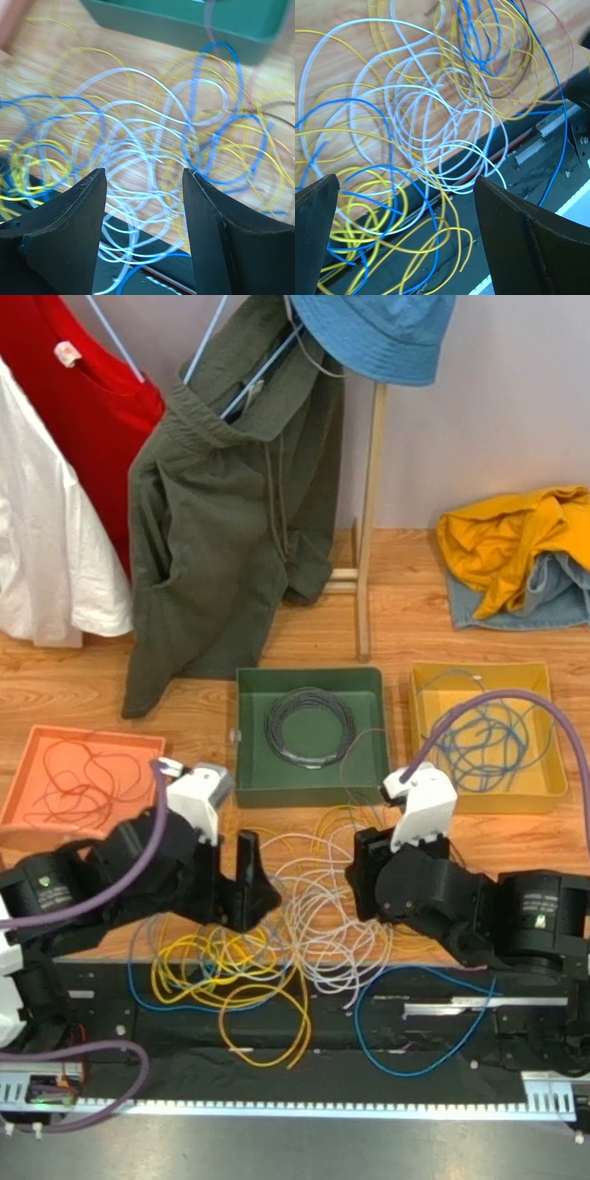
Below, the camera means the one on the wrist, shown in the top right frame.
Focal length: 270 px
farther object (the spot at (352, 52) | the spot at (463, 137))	spot at (463, 137)
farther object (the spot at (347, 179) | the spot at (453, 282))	spot at (453, 282)
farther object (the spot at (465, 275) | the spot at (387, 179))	spot at (465, 275)
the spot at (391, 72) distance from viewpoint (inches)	10
